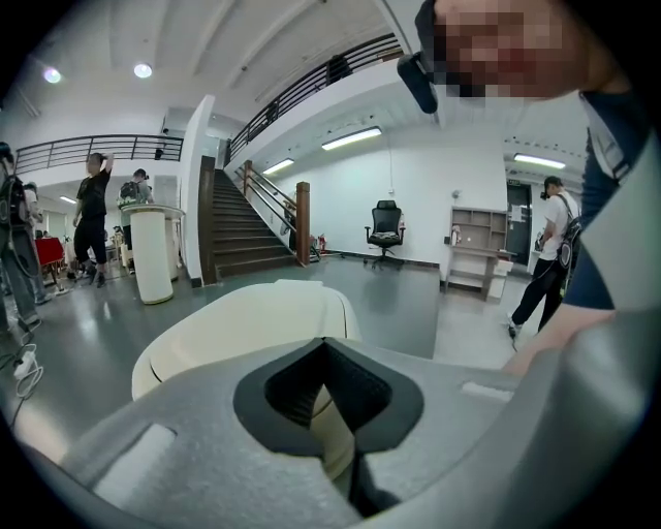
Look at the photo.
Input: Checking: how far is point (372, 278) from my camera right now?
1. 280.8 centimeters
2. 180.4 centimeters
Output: 2
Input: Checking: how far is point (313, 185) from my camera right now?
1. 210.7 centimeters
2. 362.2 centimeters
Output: 2
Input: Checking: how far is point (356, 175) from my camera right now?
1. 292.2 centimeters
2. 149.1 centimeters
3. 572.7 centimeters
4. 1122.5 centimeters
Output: 1
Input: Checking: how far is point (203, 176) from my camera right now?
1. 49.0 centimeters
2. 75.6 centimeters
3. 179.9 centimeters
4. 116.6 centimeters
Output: 4
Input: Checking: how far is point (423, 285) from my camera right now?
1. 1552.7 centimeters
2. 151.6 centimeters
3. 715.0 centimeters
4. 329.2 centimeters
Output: 2
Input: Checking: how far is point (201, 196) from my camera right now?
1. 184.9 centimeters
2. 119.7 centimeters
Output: 2
